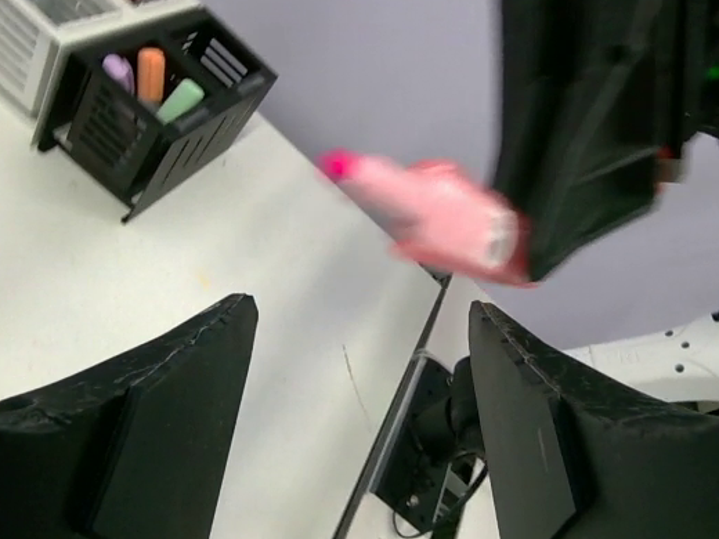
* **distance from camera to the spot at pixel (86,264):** 49.6 centimeters
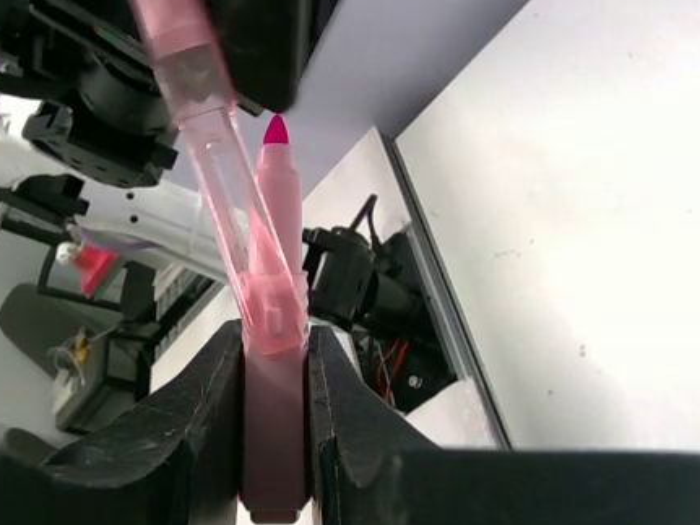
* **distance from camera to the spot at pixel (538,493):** 3.4 centimeters
